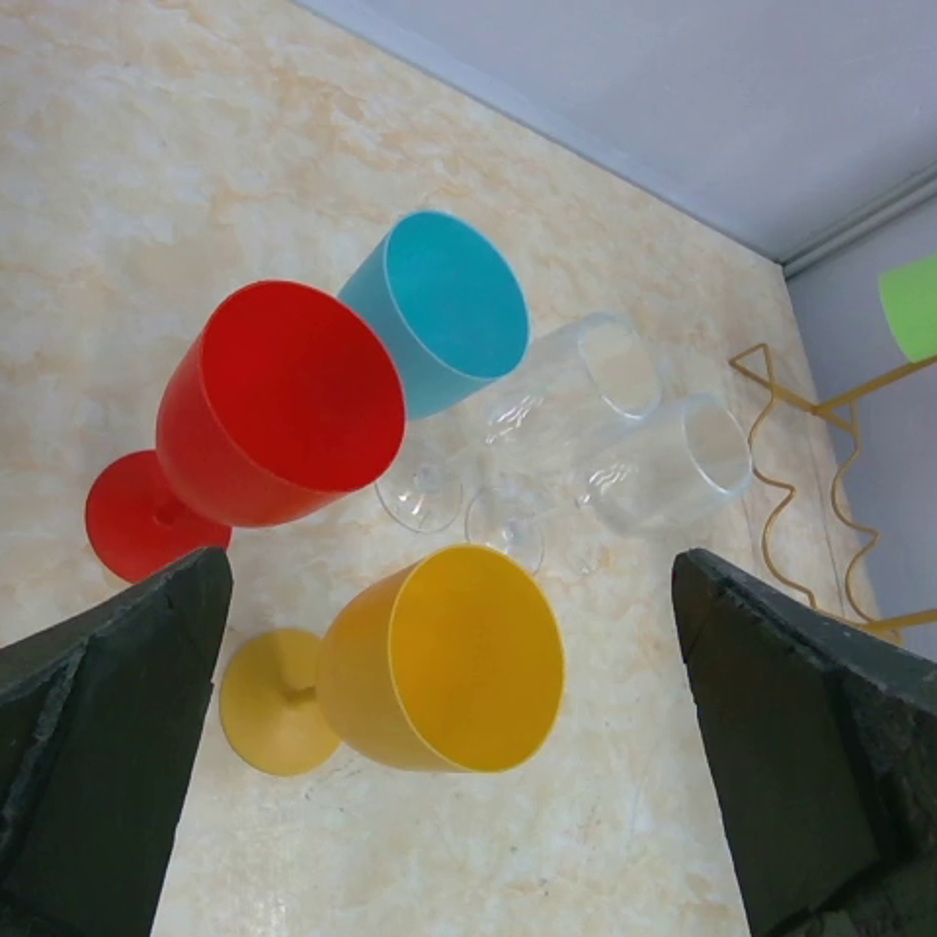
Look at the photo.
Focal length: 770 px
Operator: Which way should the camera pan to bring the red cup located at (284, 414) to the centre of the view, right or left?
Robot: left
Operator: Suppose the frame were flipped horizontally; would the red cup then be leftward of the red disc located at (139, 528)?
Robot: yes
Operator: Where should a robot be, right or left of the red disc, to push it away from the side edge of the picture it's nearest?
Robot: left
